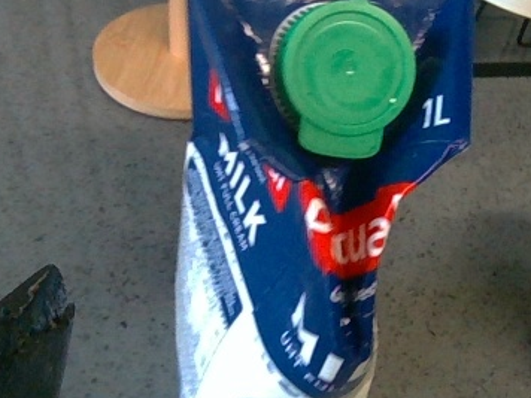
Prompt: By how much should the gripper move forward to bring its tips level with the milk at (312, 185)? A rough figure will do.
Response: approx. 2 cm

